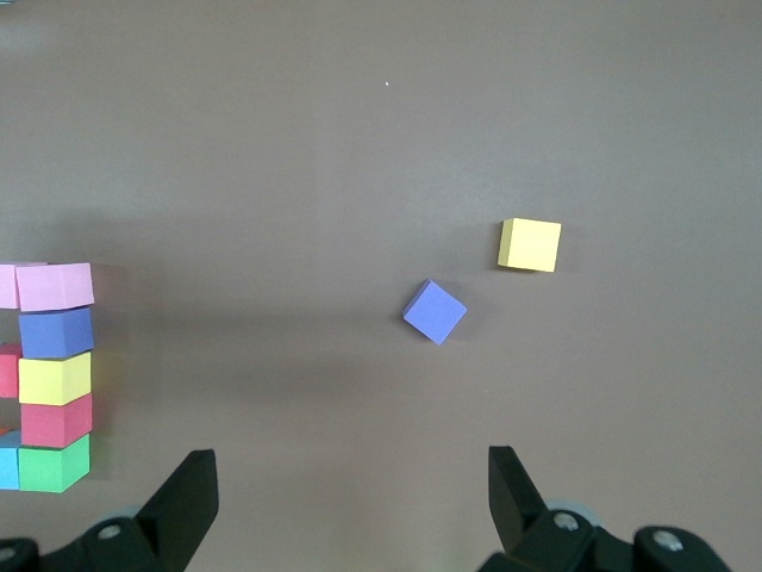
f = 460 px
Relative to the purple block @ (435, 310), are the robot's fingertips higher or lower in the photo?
Lower.
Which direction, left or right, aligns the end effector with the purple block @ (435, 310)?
Right.
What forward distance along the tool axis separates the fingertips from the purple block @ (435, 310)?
43.1 centimeters.
